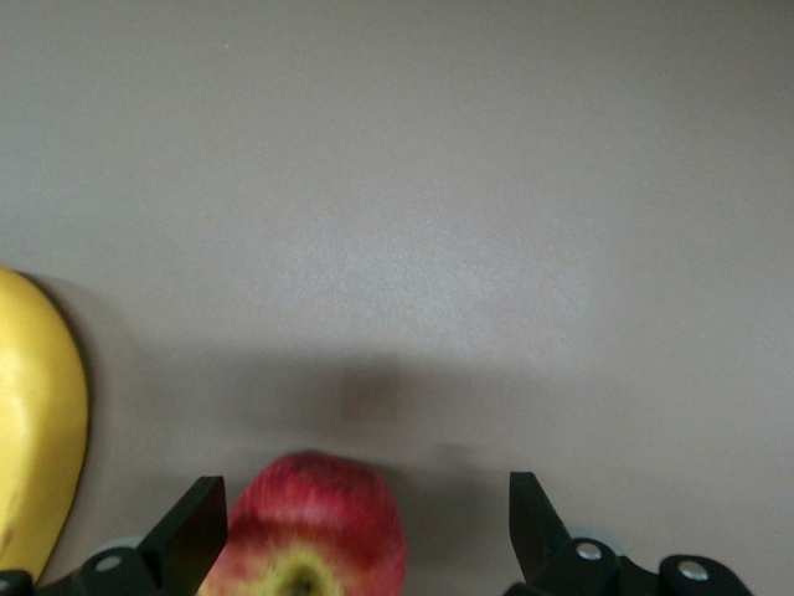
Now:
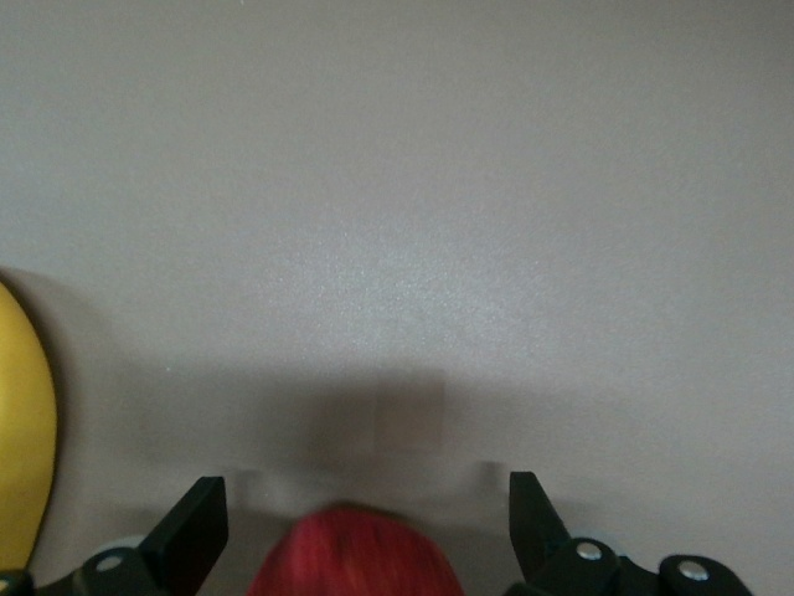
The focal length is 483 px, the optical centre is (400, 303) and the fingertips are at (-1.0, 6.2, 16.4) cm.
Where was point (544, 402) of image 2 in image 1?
[479, 381]
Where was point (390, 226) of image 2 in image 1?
[354, 237]
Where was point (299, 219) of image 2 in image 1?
[279, 232]
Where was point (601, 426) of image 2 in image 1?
[526, 400]
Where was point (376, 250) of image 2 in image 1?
[342, 257]
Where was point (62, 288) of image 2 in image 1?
[85, 291]
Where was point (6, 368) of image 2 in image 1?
[47, 356]
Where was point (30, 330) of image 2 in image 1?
[61, 324]
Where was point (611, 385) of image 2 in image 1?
[534, 367]
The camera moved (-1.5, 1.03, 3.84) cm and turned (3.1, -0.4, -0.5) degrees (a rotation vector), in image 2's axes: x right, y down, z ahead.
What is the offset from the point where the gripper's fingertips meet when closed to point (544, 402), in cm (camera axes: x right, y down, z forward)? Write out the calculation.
Match in image 1: (479, 381)
Lens distortion: small
With the camera's turn undone = (479, 381) rotated by (-3.1, 0.4, 0.5) degrees = (482, 409)
Shift in x = 482 - 544 = -62 px
Pixels from centre = 482 - 400 = 82 px
Depth = (focal length · move right - pixels from centre · move ahead) / shift = (483 · (-1.5) - 82 · 3.84) / (-62) = (-724.5 - 314.88) / (-62) = -1039.38 / (-62) = 16.8 cm
Right of the camera = (x - centre x) · depth / focal length = (544 - 400) · 16.8 / 483 = 5.0 cm
Down from the camera = (y - centre y) · depth / focal length = (402 - 303) · 16.8 / 483 = 3.4 cm
Offset = (right, down, depth) - fingertips = (5.0, 3.4, 16.8) - (-1.0, 6.2, 16.4) = (6.0, -2.8, 0.4) cm
Between the fingers? no
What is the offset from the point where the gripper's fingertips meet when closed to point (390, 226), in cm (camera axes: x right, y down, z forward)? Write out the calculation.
Match in image 1: (354, 237)
Lens distortion: small
With the camera's turn undone = (354, 237) rotated by (-3.1, 0.4, 0.5) degrees = (358, 263)
Shift in y = 263 - 226 = 37 px
Pixels from centre = 263 - 303 = -40 px
Depth = (focal length · move down - pixels from centre · move ahead) / shift = (483 · 1.03 - (-40) · 3.84) / 37 = (497.49 - (-153.6)) / 37 = 651.09 / 37 = 17.6 cm
Right of the camera = (x - centre x) · depth / focal length = (390 - 400) · 17.6 / 483 = -0.4 cm
Down from the camera = (y - centre y) · depth / focal length = (226 - 303) · 17.6 / 483 = -2.8 cm
Offset = (right, down, depth) - fingertips = (-0.4, -2.8, 17.6) - (-1.0, 6.2, 16.4) = (0.6, -9.0, 1.2) cm
Between the fingers? no
